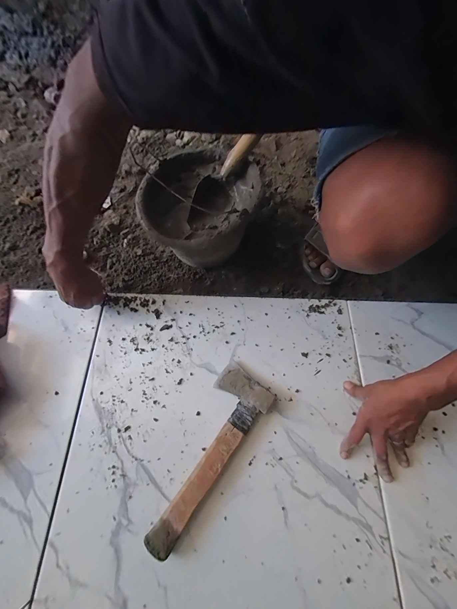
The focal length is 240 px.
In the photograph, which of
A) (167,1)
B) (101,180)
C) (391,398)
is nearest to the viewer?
(167,1)

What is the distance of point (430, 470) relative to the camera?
0.379m

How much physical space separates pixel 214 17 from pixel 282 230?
0.463 m

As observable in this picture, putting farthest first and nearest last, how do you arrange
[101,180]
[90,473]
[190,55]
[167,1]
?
[90,473], [101,180], [190,55], [167,1]

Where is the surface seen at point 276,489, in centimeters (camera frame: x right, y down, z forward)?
(7.6, 29.0, 37.4)

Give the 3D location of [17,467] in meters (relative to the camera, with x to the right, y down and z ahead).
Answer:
(-0.333, 0.256, 0.376)

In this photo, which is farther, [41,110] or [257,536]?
[41,110]

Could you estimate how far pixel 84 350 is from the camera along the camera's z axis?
451 mm

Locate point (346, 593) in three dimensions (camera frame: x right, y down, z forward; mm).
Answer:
(162, 396, 326)

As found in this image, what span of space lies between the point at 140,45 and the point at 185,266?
384 mm

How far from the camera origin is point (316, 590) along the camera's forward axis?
0.328 metres

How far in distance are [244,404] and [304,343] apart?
16.3cm

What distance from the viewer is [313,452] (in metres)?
0.391

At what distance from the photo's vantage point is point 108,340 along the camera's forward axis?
1.498ft

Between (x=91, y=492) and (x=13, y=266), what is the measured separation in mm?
504

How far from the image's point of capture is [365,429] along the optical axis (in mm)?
367

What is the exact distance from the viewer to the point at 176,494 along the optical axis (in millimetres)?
366

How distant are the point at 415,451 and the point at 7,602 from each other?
0.627 metres

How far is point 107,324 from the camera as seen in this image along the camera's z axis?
0.467 m

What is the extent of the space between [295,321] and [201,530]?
368mm

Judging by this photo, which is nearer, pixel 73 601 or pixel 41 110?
pixel 73 601

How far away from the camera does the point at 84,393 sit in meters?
0.420

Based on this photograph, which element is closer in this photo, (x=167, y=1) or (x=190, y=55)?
(x=167, y=1)
